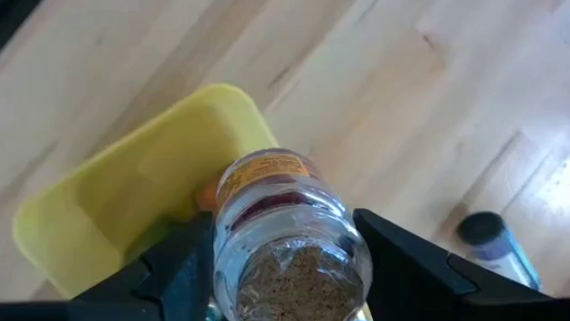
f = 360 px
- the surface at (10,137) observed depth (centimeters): 19.7
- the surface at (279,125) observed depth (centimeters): 24.8
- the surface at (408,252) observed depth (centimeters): 7.7
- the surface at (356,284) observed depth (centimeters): 8.2
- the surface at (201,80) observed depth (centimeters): 22.7
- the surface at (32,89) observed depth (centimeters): 19.7
